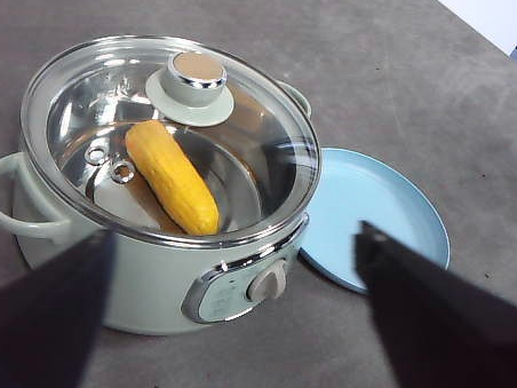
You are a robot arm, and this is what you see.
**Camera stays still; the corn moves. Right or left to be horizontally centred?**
Right

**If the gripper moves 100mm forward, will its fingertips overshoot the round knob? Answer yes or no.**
No

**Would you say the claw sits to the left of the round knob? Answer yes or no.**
No

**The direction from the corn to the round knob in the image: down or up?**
Up

